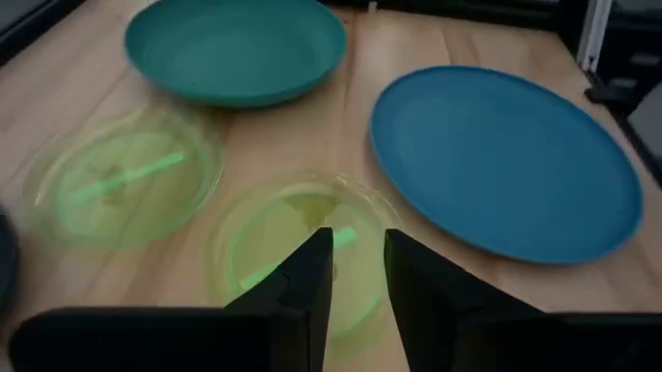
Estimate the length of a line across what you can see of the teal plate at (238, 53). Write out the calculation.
True span: about 24.8 cm
Edges: (127, 53), (343, 53)
Span in pixels = 343 - 127 = 216 px
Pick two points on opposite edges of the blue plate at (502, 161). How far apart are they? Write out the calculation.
True span: about 26.6 cm
Edges: (377, 101), (634, 229)
Span in pixels = sqrt((634 - 377)^2 + (229 - 101)^2) = 287 px
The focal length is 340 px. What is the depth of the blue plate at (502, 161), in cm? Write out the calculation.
Depth = focal length * true span / span in pixels = 340 * 26.6 / 287 = 31.5 cm
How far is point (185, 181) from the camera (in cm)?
30.7
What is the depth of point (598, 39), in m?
0.447
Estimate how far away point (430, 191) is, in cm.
31.5
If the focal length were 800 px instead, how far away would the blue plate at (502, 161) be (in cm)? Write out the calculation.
Depth = focal length * true span / span in pixels = 800 * 26.6 / 287 = 74.1 cm
